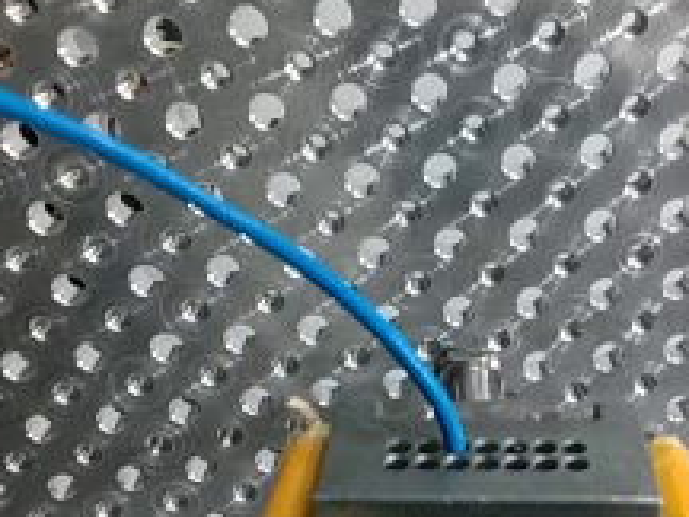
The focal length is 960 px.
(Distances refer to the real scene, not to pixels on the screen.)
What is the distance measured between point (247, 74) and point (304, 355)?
7.5 cm

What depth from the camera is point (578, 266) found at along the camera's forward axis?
0.806 ft

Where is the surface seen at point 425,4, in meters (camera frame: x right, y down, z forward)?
(0.019, -0.058, 0.225)

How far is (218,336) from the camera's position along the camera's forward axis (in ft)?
0.856

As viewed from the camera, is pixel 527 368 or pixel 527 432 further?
pixel 527 368

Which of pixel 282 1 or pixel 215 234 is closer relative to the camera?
pixel 282 1

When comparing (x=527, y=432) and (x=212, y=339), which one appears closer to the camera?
(x=527, y=432)

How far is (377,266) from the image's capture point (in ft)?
0.820

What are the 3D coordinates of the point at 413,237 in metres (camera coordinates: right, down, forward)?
(0.017, -0.005, 0.246)

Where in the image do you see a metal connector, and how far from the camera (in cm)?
[483, 496], 12.4 cm

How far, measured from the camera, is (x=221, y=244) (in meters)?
0.251

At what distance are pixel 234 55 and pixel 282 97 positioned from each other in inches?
0.55

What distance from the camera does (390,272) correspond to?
0.250m

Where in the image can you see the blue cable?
(192, 180)

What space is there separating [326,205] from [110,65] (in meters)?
0.059

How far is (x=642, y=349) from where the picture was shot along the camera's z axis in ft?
0.829

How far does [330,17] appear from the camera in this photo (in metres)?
0.228

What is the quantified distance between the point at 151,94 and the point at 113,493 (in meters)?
0.116

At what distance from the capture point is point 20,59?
0.238 metres
